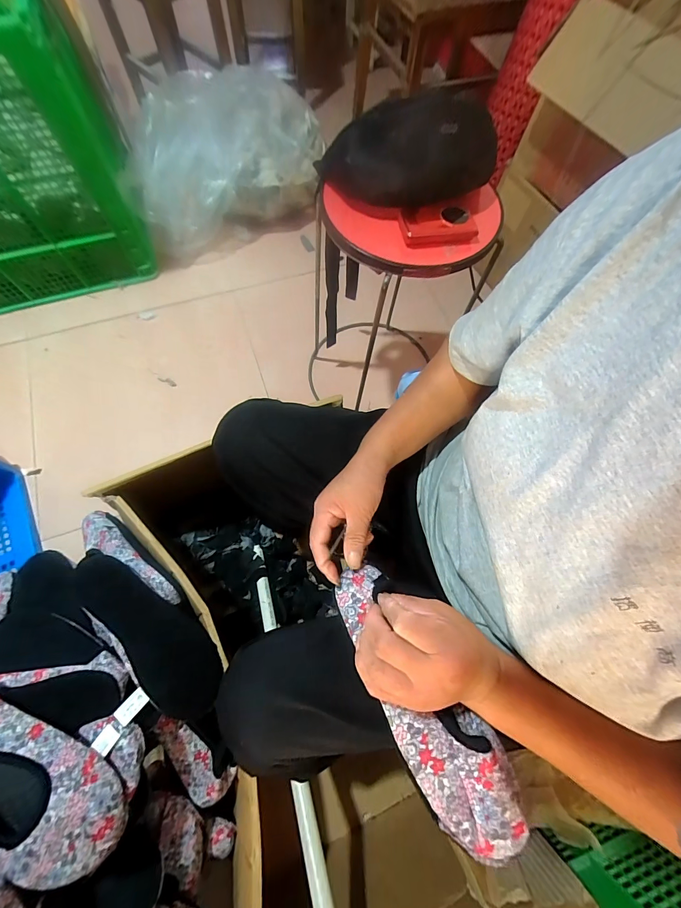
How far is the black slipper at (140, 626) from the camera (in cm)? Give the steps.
Opposite edges: (90, 552), (205, 715)
True size across the line of sight ≈ 28.9 cm
Apparent size = √((205 − 90)² + (715 − 552)²) = 199 px
Focal length ≈ 340 px
Depth = focal length × true size / apparent size = 340 × 28.9 / 199 = 49.4 cm
